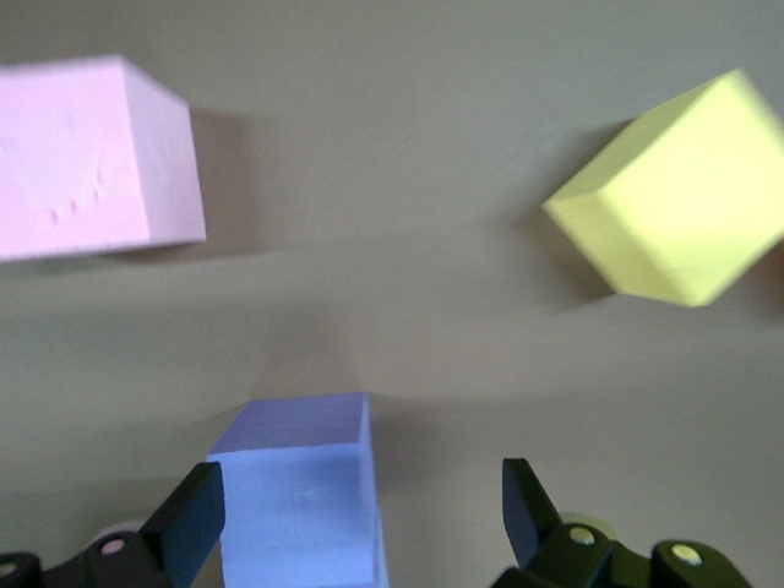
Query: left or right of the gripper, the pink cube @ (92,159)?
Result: Left
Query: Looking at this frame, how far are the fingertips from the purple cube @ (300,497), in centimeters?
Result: About 2.8 cm
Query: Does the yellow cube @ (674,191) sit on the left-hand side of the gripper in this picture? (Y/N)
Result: N
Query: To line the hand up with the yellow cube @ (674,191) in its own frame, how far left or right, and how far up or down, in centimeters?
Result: Right 11.4 cm, up 9.6 cm
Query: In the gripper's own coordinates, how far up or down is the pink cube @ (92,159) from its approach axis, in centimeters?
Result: Up 10.7 cm
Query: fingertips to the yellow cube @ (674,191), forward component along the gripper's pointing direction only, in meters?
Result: About 0.019 m
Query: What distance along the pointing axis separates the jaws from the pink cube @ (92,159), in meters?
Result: About 0.014 m
